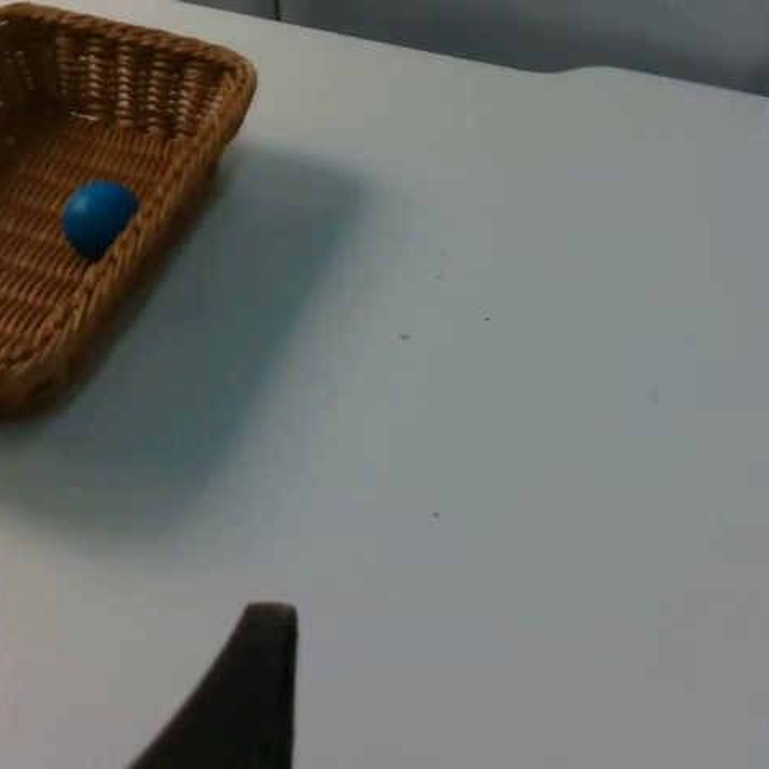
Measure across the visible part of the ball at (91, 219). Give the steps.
Physical span ≈ 4.6 cm
Opposite edges: (71, 245), (120, 184)
Span in the image = √((120 - 71)² + (245 - 184)²) = 78 px
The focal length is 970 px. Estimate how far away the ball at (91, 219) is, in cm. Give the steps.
Distance = focal length · physical span / span in the image = 970 · 4.6 / 78 = 57.2 cm
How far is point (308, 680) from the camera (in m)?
0.40
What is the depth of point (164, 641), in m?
0.41
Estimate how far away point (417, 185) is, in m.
0.64
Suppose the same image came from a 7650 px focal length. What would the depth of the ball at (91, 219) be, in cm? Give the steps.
Distance = focal length · physical span / span in the image = 7650 · 4.6 / 78 = 451.2 cm
